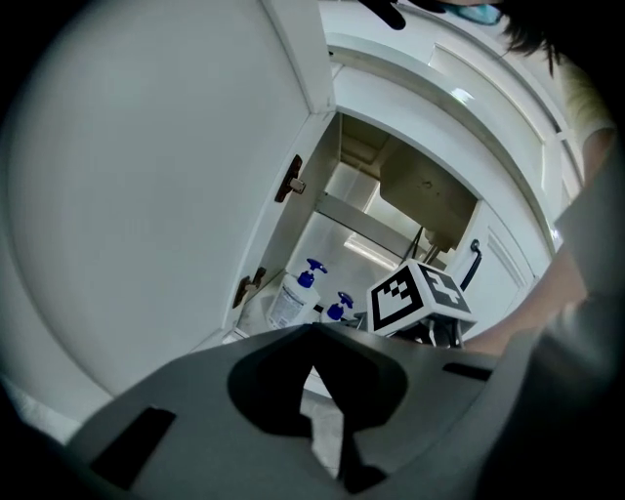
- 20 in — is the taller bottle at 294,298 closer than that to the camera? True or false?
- true
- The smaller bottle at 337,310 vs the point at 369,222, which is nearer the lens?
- the smaller bottle at 337,310
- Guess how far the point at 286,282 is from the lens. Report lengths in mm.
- 294 mm
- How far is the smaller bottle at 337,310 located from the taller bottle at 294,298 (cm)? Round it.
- 9 cm
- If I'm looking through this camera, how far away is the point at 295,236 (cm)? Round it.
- 53 cm
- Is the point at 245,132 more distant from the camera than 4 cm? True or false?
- true
